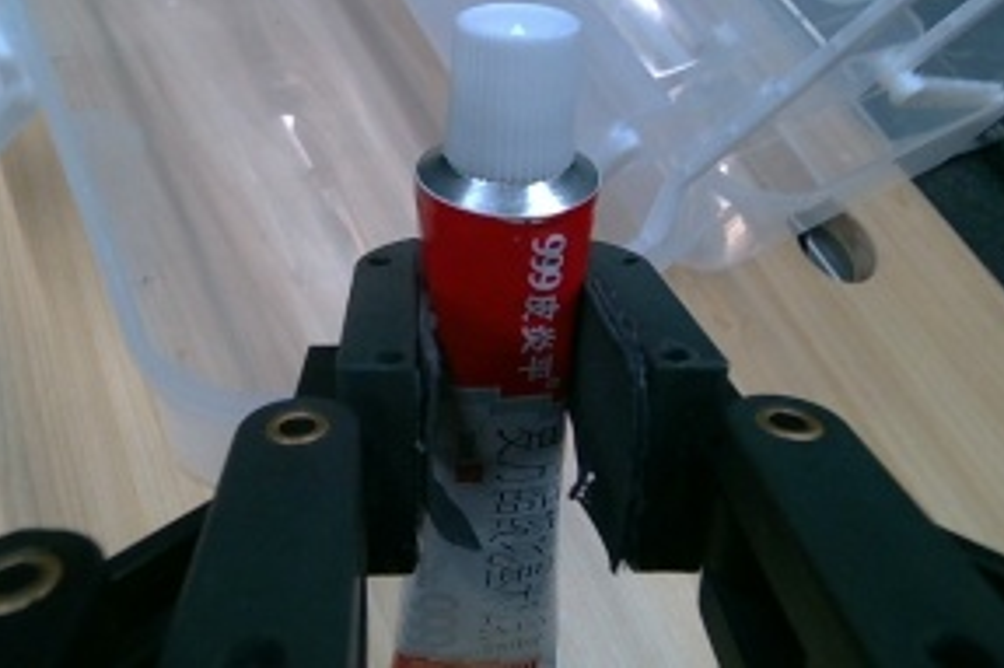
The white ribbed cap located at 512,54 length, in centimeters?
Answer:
1.9 cm
